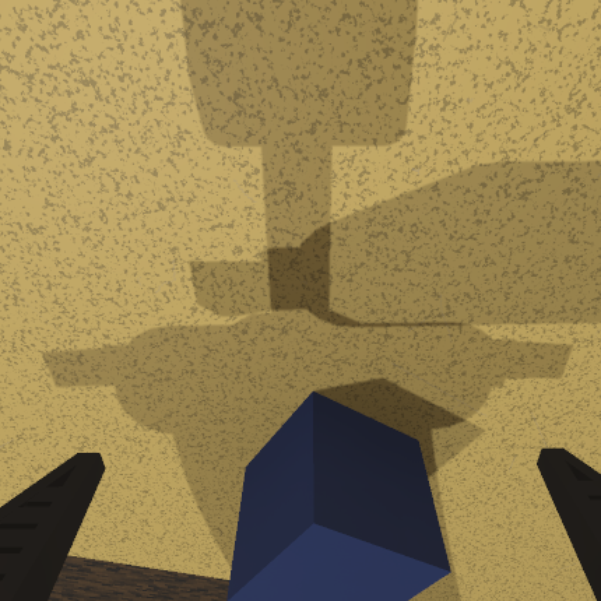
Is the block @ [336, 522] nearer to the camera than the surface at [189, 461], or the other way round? block @ [336, 522]
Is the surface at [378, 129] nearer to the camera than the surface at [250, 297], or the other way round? surface at [378, 129]
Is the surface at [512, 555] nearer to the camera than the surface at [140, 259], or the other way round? surface at [140, 259]
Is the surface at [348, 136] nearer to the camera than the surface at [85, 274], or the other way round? surface at [348, 136]
